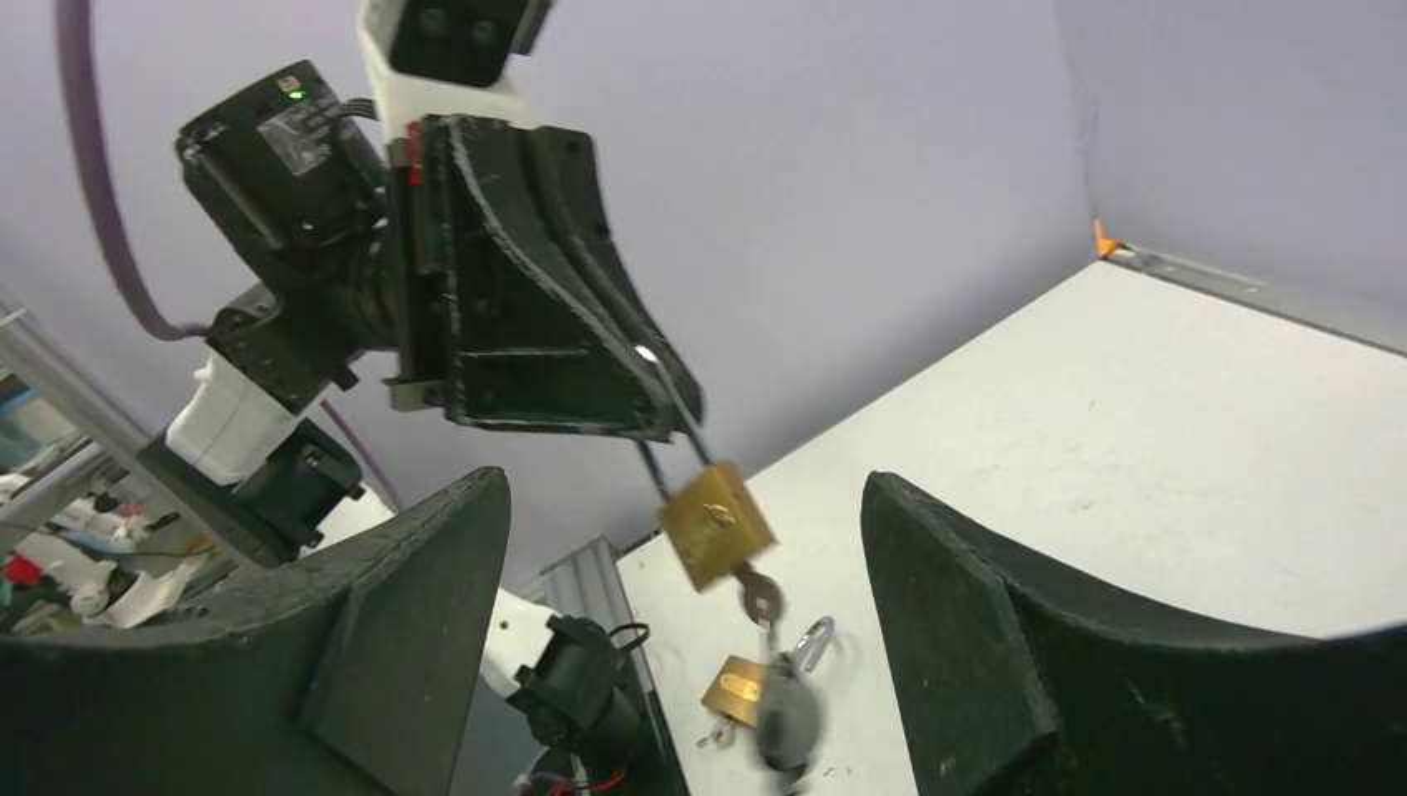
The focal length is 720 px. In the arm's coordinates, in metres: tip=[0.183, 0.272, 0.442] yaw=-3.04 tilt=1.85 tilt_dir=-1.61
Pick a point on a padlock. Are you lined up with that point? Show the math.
Padlock: pixel (717, 523)
Going straight down, the gripper lands: below the image
Error right in the image ≈ -0.008 m
Error up in the image ≈ 0.024 m
Image right, in the arm's axes = (cos(yaw), sin(yaw)) = (cos(-3.04), sin(-3.04)) = (-0.995, -0.101)
Image up, in the arm's axes = (-sin(yaw), cos(yaw)) = (0.101, -0.995)
Move = error right × image right + error up × image up = -0.008 × (-0.995, -0.101) + 0.024 × (0.101, -0.995) = (0.010, -0.023) m
Goal = tip + move = (0.183, 0.272) + (0.010, -0.023) = (0.193, 0.249) m
Length of the move = √(0.010² + (-0.023)²) = 0.025 m
Lined up (within 0.02 m)? 0.025 ≥ 0.02, so no
